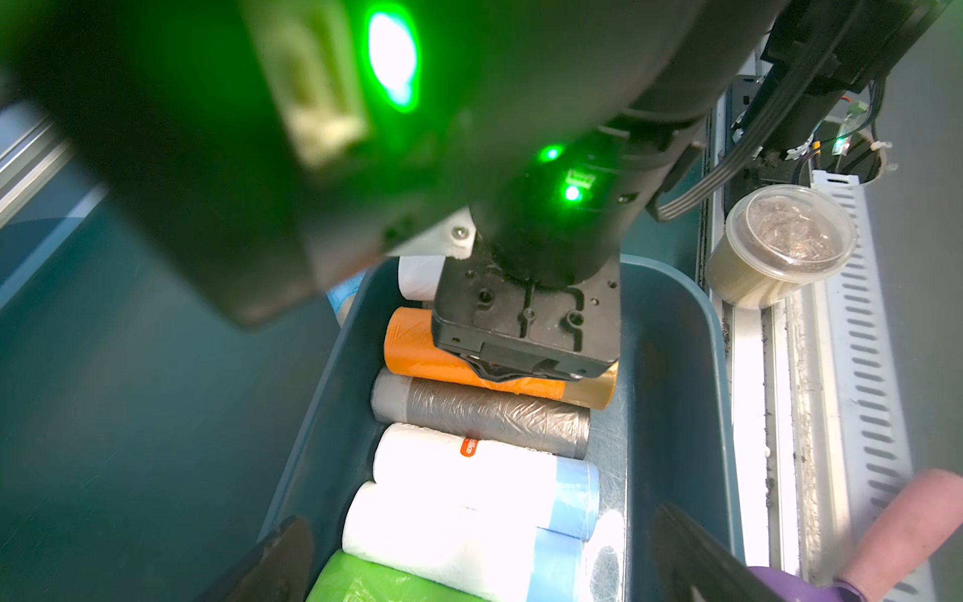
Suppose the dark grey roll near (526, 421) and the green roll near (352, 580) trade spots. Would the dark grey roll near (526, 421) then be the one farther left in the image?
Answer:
Yes.
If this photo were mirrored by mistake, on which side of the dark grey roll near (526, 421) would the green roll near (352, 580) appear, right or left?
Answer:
Right.
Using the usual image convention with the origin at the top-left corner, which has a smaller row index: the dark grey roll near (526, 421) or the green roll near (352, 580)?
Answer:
The dark grey roll.
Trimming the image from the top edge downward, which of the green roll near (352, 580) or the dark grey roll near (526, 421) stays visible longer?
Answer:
The green roll.
